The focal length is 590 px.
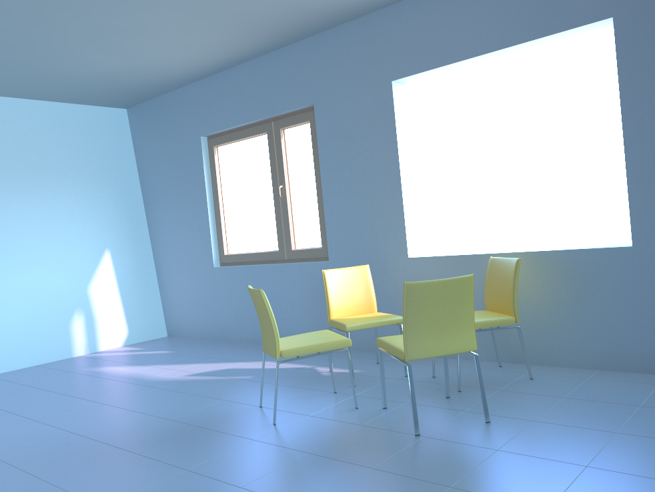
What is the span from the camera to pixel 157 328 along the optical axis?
20.6 ft

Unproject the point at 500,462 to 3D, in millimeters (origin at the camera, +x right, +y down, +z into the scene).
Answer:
(676, 843, 2311)

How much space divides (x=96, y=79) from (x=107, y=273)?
1894 millimetres

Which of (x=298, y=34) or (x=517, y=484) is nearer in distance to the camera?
(x=517, y=484)

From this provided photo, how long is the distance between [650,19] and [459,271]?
1815 mm

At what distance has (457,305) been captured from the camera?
2.74 metres

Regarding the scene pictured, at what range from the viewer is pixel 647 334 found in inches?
128

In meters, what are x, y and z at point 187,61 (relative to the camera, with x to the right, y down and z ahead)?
(-1.19, -1.56, 5.01)

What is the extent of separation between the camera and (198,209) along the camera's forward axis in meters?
5.80

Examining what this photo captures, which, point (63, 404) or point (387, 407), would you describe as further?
point (63, 404)

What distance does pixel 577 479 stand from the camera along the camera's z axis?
6.90 feet

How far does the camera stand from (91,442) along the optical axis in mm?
3045

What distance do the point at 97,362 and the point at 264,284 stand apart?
1631mm

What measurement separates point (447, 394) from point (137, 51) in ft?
11.4

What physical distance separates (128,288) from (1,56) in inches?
99.5

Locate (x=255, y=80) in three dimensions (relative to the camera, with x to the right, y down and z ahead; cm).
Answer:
(-63, -143, 513)

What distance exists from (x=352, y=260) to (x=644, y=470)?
2.73 m

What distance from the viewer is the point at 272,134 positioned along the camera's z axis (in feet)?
16.8

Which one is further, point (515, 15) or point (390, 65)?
point (390, 65)

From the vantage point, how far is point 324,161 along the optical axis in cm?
469

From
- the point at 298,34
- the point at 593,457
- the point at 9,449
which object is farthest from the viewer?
the point at 298,34

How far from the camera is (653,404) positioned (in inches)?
110

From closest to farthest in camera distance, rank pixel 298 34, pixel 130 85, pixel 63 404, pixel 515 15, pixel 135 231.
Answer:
1. pixel 515 15
2. pixel 63 404
3. pixel 298 34
4. pixel 130 85
5. pixel 135 231
